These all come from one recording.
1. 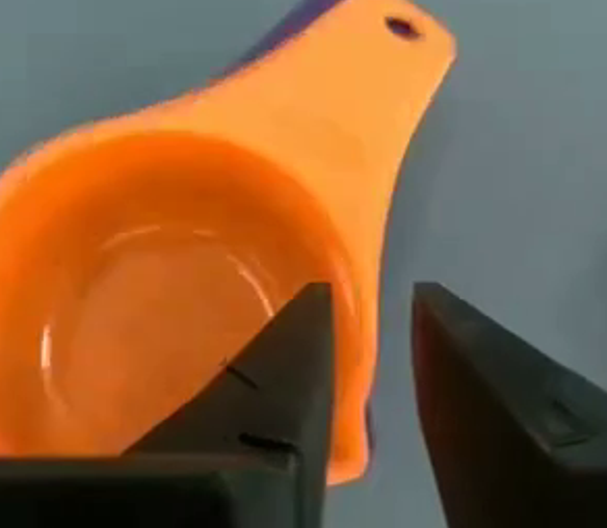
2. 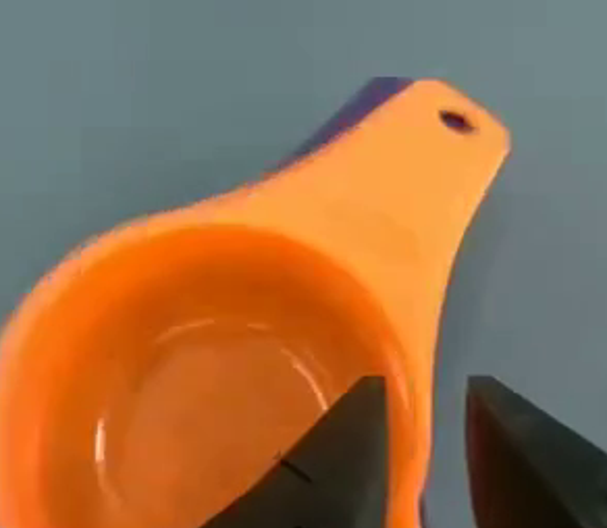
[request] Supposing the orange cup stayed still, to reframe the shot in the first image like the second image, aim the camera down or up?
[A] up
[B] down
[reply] A
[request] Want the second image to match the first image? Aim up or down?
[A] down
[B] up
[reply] A
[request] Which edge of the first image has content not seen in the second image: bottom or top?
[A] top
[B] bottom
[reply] B
